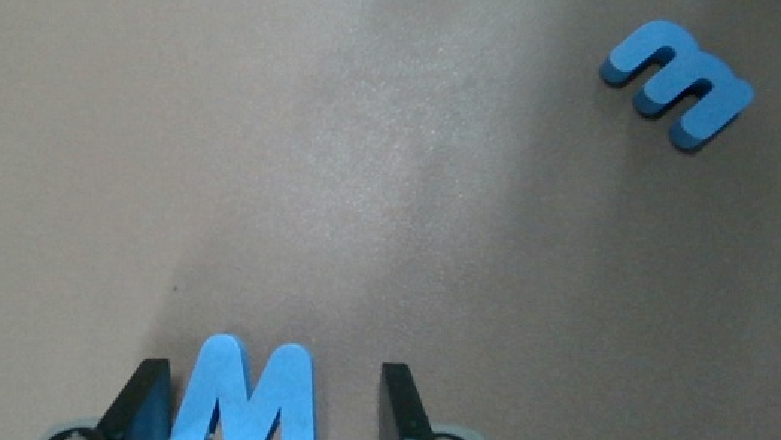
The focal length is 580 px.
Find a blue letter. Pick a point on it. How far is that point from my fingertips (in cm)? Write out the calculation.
Where the fingertips would meet: at (274, 406), depth ≈ 16.4 cm
Blue letter: at (218, 390), depth ≈ 15.5 cm
Ahead = object depth − fingertip depth = 15.5 − 16.4 = -0.9 cm
Right of the fingertips ≈ -1.4 cm
Down from the fingertips ≈ -0.8 cm
Straight-line distance = √(ahead² + right² + down²) = √((-0.9)² + (-1.4)² + (-0.8)²) = 1.8 cm
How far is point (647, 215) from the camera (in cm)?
16.3
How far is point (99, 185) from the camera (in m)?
0.182
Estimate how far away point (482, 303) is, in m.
0.161
